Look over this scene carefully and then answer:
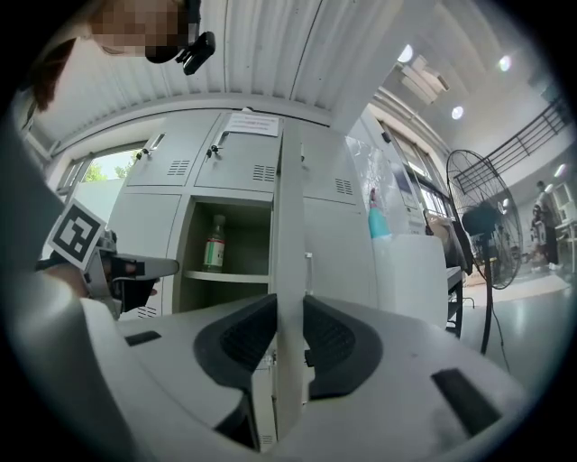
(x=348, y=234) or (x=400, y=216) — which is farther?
(x=400, y=216)

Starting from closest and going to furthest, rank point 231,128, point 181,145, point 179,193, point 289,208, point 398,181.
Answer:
point 289,208, point 179,193, point 181,145, point 231,128, point 398,181

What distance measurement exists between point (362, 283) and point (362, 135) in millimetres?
2024

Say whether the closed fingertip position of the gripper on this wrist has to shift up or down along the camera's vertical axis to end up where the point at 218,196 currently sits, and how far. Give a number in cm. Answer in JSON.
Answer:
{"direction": "up", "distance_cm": 14.3}

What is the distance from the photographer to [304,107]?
1.220m

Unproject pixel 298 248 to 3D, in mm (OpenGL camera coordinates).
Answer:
(8, -17, -111)

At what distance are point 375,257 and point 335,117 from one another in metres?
1.558

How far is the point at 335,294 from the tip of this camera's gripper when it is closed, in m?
0.307

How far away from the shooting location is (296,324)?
0.318 ft

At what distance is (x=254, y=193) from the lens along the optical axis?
387 mm

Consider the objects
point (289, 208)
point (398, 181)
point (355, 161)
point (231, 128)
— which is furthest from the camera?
point (398, 181)

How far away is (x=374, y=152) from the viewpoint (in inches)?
30.00

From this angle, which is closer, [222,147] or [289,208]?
[289,208]

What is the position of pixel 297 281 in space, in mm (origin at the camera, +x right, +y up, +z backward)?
(7, -43, -105)

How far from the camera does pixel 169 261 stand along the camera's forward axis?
0.177 meters

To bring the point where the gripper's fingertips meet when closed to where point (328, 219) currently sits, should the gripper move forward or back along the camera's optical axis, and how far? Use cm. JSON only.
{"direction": "forward", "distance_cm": 30.9}

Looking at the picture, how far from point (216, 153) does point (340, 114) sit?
144.3 cm

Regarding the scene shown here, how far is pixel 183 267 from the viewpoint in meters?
0.307

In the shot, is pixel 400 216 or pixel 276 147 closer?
pixel 276 147

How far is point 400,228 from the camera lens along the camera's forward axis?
2.117 feet

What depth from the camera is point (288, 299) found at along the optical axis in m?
0.101

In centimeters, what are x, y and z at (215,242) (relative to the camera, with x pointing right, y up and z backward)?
(-24.4, -4.9, -41.4)

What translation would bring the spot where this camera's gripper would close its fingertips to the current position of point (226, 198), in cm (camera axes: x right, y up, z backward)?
(-17.2, 13.8, -25.9)

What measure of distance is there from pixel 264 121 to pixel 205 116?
10.87 inches

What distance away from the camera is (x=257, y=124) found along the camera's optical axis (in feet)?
1.595

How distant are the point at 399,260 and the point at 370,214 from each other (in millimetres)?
201

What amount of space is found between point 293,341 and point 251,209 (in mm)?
404
